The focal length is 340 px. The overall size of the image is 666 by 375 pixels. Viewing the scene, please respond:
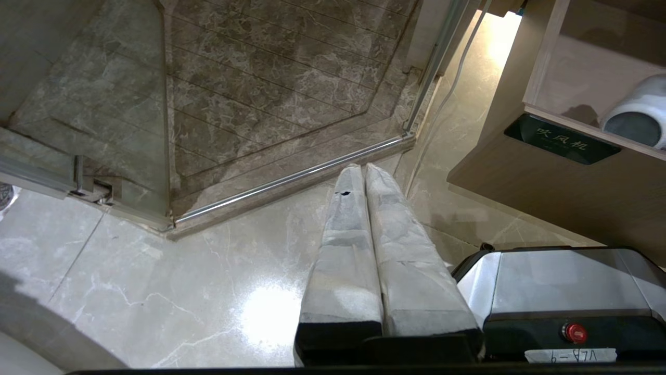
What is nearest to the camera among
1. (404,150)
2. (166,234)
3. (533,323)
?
(533,323)

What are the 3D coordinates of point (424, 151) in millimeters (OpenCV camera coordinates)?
(208, -96, 777)

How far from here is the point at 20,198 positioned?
29.41 inches

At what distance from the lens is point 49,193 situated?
16.37 inches

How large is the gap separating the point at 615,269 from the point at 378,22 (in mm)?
714

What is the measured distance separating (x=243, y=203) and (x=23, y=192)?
495 mm

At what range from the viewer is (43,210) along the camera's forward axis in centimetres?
73.7

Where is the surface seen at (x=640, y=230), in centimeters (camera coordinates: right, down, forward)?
(39.9, 4.7, 44.2)

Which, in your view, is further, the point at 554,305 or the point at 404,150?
the point at 404,150

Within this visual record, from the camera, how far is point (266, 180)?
2.378 feet

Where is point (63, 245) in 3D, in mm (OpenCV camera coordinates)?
(-561, 107, 714)

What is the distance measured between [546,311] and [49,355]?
863 millimetres

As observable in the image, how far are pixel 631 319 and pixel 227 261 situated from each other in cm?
66.2

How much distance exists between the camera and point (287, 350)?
0.66 meters

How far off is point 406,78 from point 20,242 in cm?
91.2

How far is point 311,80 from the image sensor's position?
0.80 m

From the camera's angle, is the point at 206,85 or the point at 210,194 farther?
the point at 206,85

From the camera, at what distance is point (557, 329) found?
0.45 meters

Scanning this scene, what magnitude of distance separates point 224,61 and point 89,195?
47.6 cm

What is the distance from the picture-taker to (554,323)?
0.45 metres

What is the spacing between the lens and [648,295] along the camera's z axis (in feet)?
1.51

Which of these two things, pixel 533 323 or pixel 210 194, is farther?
pixel 210 194

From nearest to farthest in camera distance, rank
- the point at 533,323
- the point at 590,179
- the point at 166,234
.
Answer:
the point at 590,179 < the point at 533,323 < the point at 166,234
